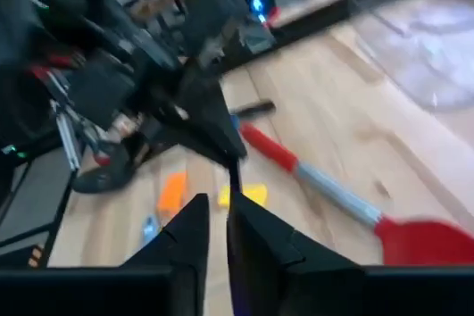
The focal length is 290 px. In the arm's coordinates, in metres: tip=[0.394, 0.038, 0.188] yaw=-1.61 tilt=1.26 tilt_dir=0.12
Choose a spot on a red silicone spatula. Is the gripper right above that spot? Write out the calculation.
Red silicone spatula: pixel (424, 242)
Spot straight below the gripper: below the image
Offset right in the image ≈ 0.098 m
Offset up in the image ≈ 0.057 m
Image right, in the arm's axes = (cos(yaw), sin(yaw)) = (cos(-1.61), sin(-1.61)) = (-0.039, -0.999)
Image up, in the arm's axes = (-sin(yaw), cos(yaw)) = (0.999, -0.039)
Move = offset right × image right + offset up × image up = 0.098 × (-0.039, -0.999) + 0.057 × (0.999, -0.039) = (0.053, -0.100) m
Target = tip + move = (0.394, 0.038) + (0.053, -0.100) = (0.447, -0.062) m
Distance to move = √(0.053² + (-0.100)²) = 0.113 m
Lined up (within 0.02 m)? 0.113 ≥ 0.02, so no
